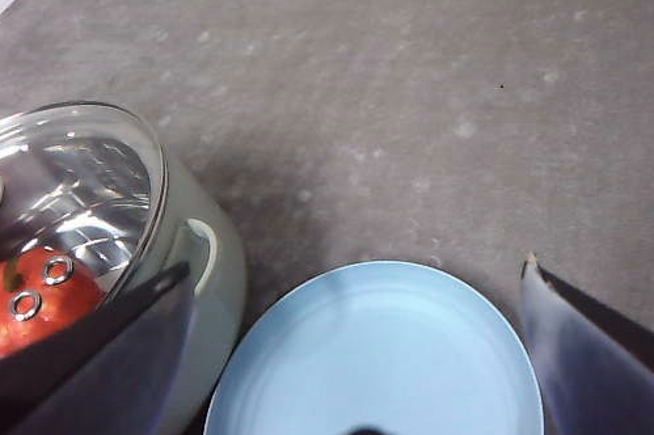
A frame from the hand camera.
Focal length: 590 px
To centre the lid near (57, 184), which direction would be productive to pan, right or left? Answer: left
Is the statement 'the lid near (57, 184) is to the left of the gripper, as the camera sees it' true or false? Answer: true
